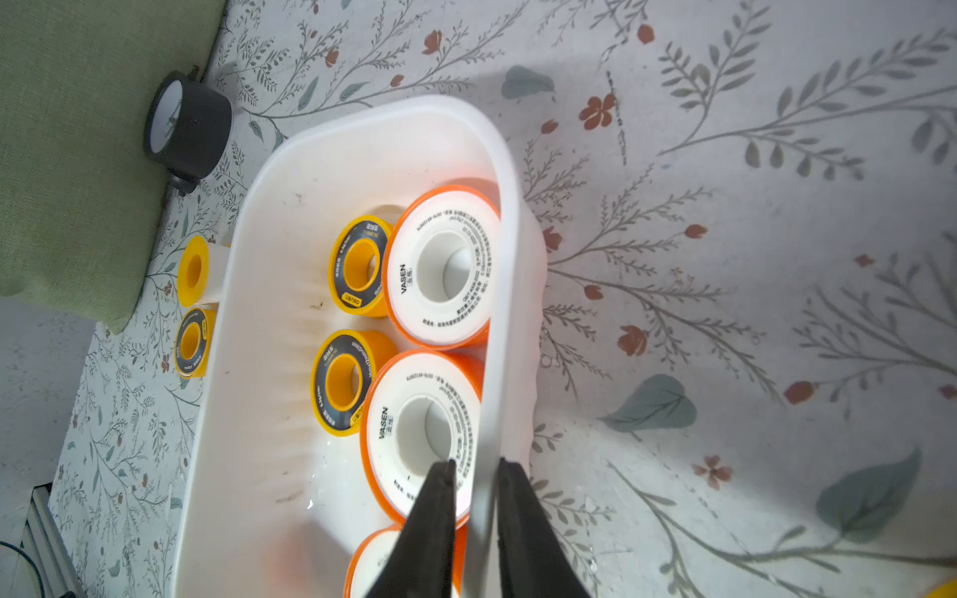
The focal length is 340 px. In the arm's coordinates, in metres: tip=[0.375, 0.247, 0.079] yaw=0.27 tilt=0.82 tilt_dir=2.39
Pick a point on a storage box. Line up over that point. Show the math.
Storage box: pixel (509, 208)
Where the gripper would land: (476, 483)
Error right in the image ≈ 0.012 m
Error up in the image ≈ 0.074 m
Image right, in the arm's axes = (cos(yaw), sin(yaw)) = (cos(0.27), sin(0.27)) = (0.964, 0.267)
Image up, in the arm's axes = (-sin(yaw), cos(yaw)) = (-0.267, 0.964)
Move = error right × image right + error up × image up = 0.012 × (0.964, 0.267) + 0.074 × (-0.267, 0.964) = (-0.008, 0.075) m
Goal = tip + move = (0.375, 0.247) + (-0.008, 0.075) = (0.367, 0.322) m
Distance to move = √((-0.008)² + 0.075²) = 0.075 m
Lined up before the move (within 0.02 m)? 0.075 ≥ 0.02, so no
